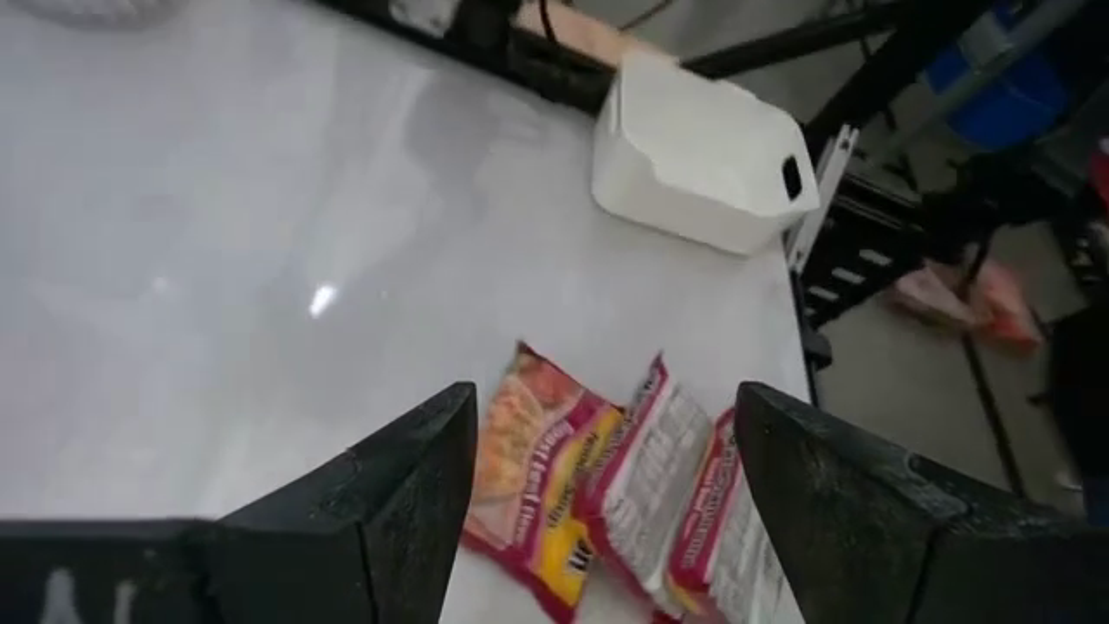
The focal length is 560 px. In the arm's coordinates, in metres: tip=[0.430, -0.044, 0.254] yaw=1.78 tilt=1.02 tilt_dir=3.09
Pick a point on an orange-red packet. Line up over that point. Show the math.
Orange-red packet: at (541, 491)
Spot straight below the gripper: (396, 601)
Gap right in the picture: about 0.068 m
Gap up in the picture: about 0.058 m
Picture right, in the arm's axes = (cos(yaw), sin(yaw)) = (cos(1.78), sin(1.78)) = (-0.208, 0.978)
Picture up, in the arm's axes = (-sin(yaw), cos(yaw)) = (-0.978, -0.208)
Move = gap right * picture right + gap up * picture up = 0.068 * (-0.208, 0.978) + 0.058 * (-0.978, -0.208) = (-0.071, 0.054) m
Target = tip + move = (0.430, -0.044) + (-0.071, 0.054) = (0.359, 0.010) m
Distance to move = sqrt((-0.071)^2 + 0.054^2) = 0.089 m
Lined up before moving (within 0.02 m)? 0.089 >= 0.02, so no
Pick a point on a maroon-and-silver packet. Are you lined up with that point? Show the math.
Maroon-and-silver packet: at (667, 519)
Spot straight below the gripper: (396, 601)
Gap right in the picture: about 0.142 m
Gap up in the picture: about 0.046 m
Picture right, in the arm's axes = (cos(yaw), sin(yaw)) = (cos(1.78), sin(1.78)) = (-0.208, 0.978)
Picture up, in the arm's axes = (-sin(yaw), cos(yaw)) = (-0.978, -0.208)
Move = gap right * picture right + gap up * picture up = 0.142 * (-0.208, 0.978) + 0.046 * (-0.978, -0.208) = (-0.075, 0.129) m
Target = tip + move = (0.430, -0.044) + (-0.075, 0.129) = (0.355, 0.085) m
Distance to move = sqrt((-0.075)^2 + 0.129^2) = 0.149 m
Lined up (within 0.02 m)? 0.149 >= 0.02, so no
